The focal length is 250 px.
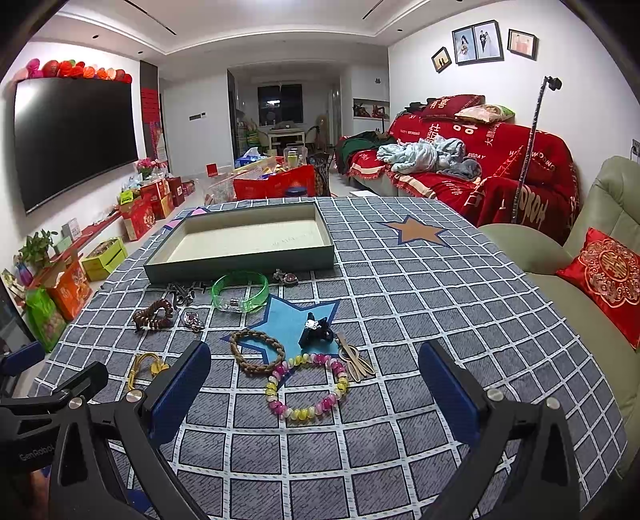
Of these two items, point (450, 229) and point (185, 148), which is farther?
point (185, 148)

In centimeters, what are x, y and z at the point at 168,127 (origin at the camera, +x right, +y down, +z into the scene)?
(-289.9, -292.8, 363.4)

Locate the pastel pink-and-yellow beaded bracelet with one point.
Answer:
[308,386]

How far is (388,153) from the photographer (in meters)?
1.707

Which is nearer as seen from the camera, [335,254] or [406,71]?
[335,254]

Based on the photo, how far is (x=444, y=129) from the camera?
170.1 centimetres

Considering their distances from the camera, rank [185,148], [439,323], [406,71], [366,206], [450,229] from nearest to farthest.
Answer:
[439,323] → [450,229] → [366,206] → [406,71] → [185,148]

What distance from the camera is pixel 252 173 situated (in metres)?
0.969

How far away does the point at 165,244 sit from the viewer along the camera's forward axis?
38.7 cm

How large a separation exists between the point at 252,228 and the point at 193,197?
302.1 centimetres

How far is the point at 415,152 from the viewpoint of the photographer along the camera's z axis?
1433 mm

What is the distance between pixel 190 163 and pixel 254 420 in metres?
5.192

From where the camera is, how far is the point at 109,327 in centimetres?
24.5

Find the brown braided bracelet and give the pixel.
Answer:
(258, 352)

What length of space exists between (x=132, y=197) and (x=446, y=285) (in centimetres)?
291.8

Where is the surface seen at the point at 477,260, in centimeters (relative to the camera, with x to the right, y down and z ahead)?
(28.4, -2.3, 35.7)

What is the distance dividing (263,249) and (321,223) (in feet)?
0.368

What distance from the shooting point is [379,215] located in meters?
0.527

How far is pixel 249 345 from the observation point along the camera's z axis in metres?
0.235
